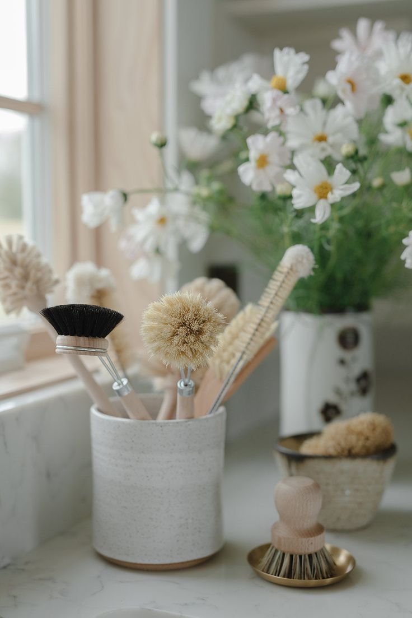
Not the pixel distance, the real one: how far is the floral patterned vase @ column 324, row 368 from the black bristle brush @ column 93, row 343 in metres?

0.360

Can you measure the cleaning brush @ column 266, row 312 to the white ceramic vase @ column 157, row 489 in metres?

0.157

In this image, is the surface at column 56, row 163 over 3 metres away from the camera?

No

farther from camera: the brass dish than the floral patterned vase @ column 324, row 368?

No

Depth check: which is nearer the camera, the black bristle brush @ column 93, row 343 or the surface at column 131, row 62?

black bristle brush @ column 93, row 343

